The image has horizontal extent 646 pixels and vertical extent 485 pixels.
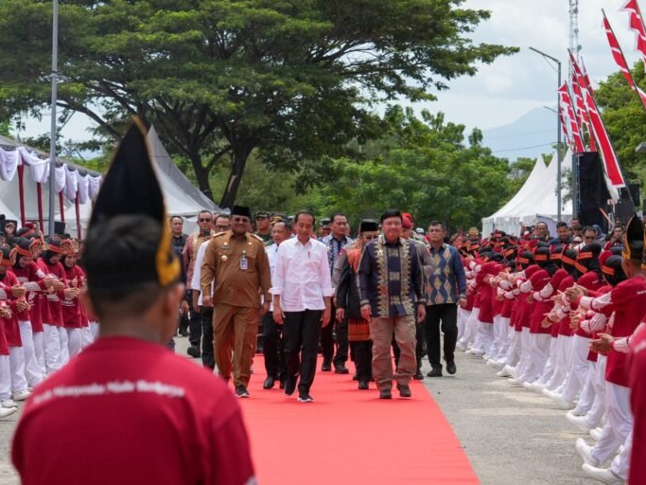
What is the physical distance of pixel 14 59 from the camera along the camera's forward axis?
133 feet

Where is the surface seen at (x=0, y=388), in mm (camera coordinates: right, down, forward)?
(-3355, 1520, 13924)

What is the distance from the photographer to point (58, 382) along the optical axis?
11.1ft

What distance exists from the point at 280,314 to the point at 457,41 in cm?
2995

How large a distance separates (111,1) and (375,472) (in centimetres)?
3382

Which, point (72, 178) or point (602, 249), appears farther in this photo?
point (72, 178)

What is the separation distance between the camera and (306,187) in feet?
160

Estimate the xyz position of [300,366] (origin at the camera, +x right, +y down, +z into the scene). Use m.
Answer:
(-0.26, 1.40, 15.22)

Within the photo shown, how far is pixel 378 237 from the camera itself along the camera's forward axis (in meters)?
15.6

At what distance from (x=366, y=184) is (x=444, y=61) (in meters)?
27.8

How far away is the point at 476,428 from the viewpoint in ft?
41.8

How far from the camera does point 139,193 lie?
361cm

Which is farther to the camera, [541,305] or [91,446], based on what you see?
[541,305]

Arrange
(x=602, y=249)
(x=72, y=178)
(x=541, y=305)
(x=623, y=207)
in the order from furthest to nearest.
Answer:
(x=72, y=178) > (x=623, y=207) > (x=541, y=305) > (x=602, y=249)

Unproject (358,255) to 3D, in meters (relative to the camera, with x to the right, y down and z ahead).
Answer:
(0.44, 0.16, 16.39)

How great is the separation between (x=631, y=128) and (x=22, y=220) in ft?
117

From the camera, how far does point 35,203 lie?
39733 mm

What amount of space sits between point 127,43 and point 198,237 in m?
20.0

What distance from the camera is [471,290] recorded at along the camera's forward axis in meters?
23.8

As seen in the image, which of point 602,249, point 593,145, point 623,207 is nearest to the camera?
point 602,249

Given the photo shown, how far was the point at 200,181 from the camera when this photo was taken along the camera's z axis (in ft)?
154

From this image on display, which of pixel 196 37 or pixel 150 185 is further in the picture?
pixel 196 37

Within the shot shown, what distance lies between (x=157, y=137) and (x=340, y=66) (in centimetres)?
634
